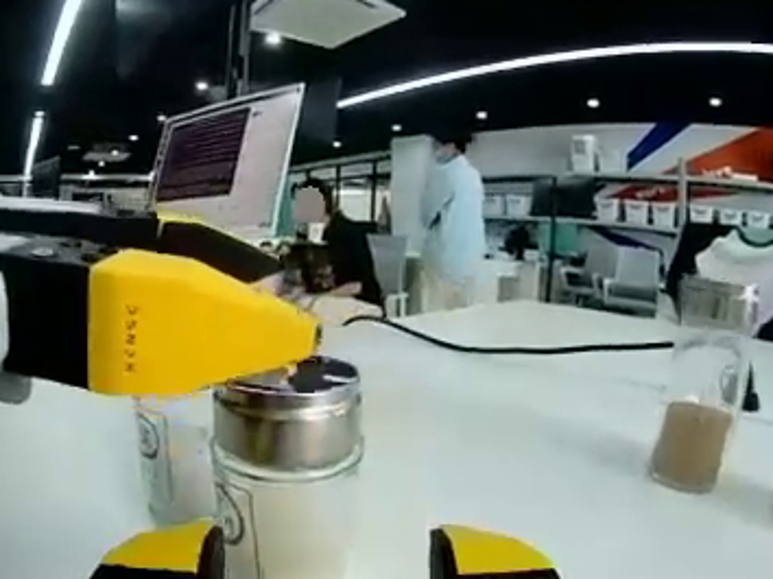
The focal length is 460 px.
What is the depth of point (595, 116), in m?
4.291
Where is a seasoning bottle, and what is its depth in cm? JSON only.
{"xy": [284, 448], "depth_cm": 12.1}
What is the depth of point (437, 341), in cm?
56.1
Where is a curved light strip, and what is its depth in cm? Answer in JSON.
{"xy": [634, 49], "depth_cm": 250.8}
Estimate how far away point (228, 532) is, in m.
0.132
